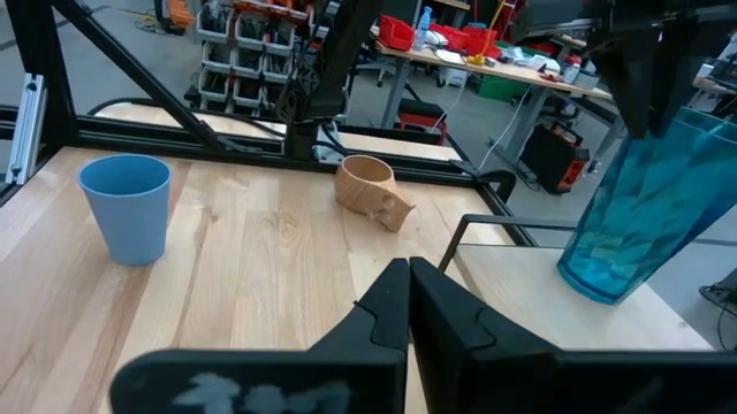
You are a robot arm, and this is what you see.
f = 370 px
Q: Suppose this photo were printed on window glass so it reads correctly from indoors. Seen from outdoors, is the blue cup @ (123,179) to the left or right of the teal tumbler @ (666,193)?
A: Right
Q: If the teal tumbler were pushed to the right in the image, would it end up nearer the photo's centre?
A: No
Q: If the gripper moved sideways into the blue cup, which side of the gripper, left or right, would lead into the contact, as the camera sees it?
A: Left
